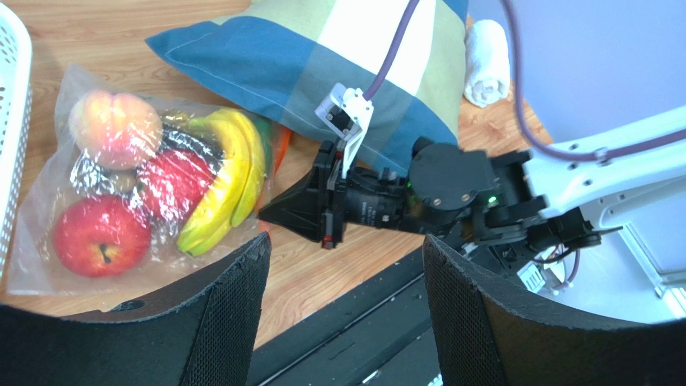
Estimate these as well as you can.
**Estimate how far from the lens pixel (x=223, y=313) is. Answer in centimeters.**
9.3 centimeters

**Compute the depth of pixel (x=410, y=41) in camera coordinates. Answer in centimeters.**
44.4 centimeters

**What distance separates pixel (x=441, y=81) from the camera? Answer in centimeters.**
46.7 centimeters

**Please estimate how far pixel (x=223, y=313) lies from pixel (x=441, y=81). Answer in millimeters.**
447 millimeters

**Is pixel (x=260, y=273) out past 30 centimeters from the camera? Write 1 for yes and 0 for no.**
0

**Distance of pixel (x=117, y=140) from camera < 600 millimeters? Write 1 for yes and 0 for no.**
1

